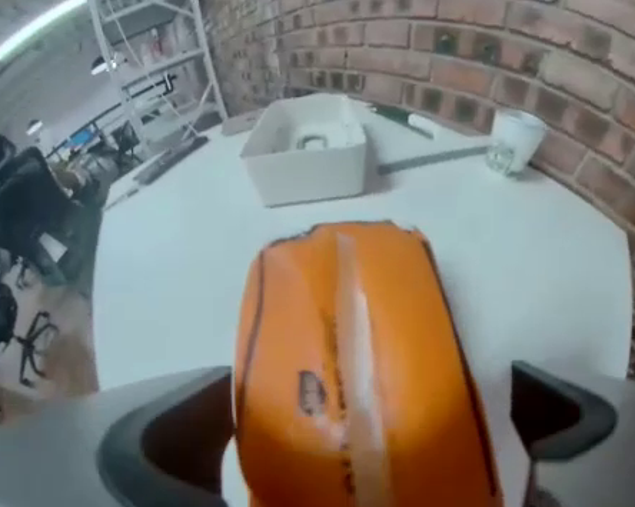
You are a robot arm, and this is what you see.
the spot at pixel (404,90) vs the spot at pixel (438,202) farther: the spot at pixel (404,90)
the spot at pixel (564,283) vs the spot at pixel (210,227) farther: the spot at pixel (210,227)
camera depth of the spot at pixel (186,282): 20 cm
